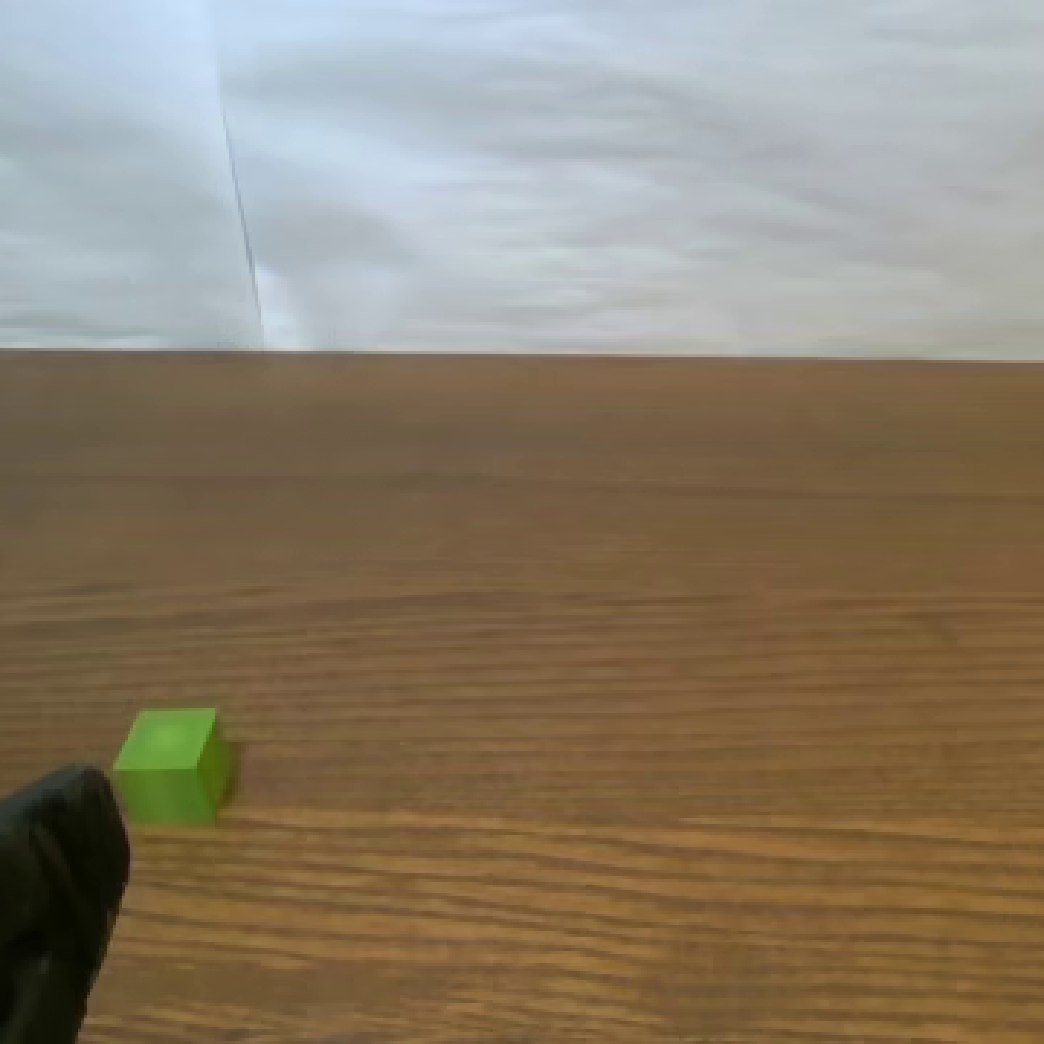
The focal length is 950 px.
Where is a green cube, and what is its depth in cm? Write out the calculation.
Location: (175, 755)
Opposite edges: (114, 765), (230, 765)
Size in the image = 230 − 114 = 116 px
True size ≈ 3.5 cm
Distance from the camera = focal length × true size ÷ size in the image = 950 × 3.5 ÷ 116 = 28.7 cm
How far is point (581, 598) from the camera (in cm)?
40.6
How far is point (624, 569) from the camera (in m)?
0.422
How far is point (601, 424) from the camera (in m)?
0.539
